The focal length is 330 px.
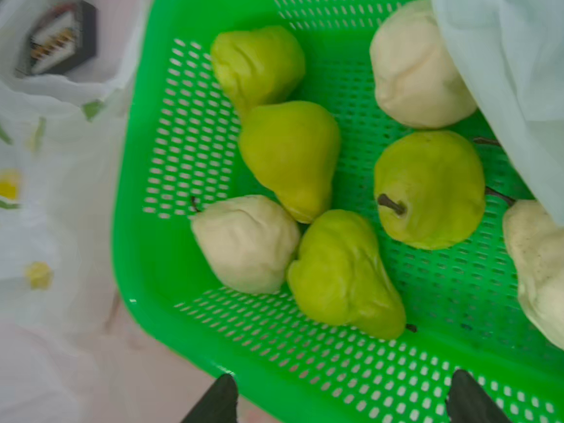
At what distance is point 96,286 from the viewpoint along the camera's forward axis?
1.284 feet

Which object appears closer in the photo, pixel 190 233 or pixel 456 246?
pixel 456 246

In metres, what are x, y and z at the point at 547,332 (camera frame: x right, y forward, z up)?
(0.135, 0.147, -0.058)

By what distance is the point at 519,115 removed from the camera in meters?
0.112

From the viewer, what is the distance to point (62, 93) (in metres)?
0.433

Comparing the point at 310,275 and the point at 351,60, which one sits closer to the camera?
the point at 310,275

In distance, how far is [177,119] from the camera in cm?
27.5

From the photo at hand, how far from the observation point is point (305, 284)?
0.683 ft

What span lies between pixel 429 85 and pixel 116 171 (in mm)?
344

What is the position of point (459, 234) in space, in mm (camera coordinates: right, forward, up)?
(103, 174, -12)

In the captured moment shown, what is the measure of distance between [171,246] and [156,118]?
0.306 ft

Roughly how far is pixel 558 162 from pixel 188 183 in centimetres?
25.8

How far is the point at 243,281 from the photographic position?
0.244m

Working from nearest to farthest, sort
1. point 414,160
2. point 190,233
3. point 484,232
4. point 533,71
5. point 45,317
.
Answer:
point 533,71 → point 414,160 → point 484,232 → point 190,233 → point 45,317

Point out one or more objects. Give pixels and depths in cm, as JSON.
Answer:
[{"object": "green basket", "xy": [158, 242], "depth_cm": 28.0}]

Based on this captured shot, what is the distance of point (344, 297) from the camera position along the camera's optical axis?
0.194 metres

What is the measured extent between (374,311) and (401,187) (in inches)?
3.46

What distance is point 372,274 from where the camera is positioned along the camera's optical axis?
0.200 m
